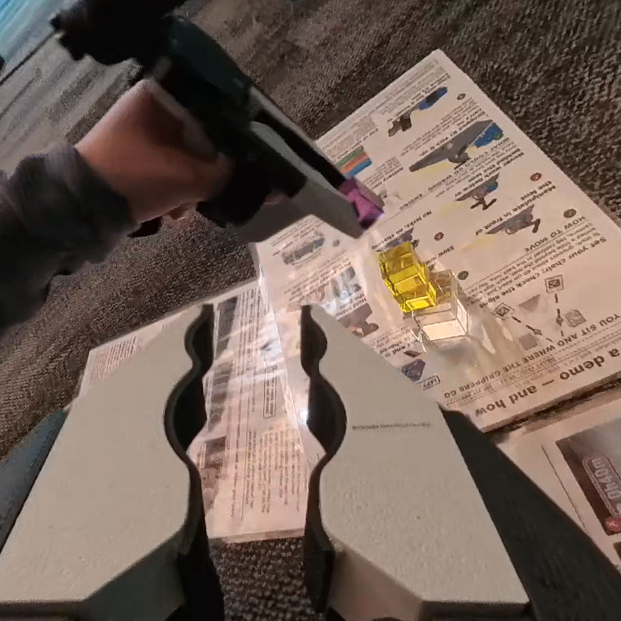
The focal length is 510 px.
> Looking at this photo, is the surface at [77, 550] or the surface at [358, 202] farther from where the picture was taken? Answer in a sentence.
Measured from the camera, the farther of the surface at [77, 550] and the surface at [358, 202] is the surface at [358, 202].
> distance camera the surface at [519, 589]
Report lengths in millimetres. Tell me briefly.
The surface at [519, 589] sits 65 mm from the camera.
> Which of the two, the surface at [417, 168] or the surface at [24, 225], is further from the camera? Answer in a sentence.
Comparing the surface at [24, 225] and the surface at [417, 168], the more distant object is the surface at [417, 168].
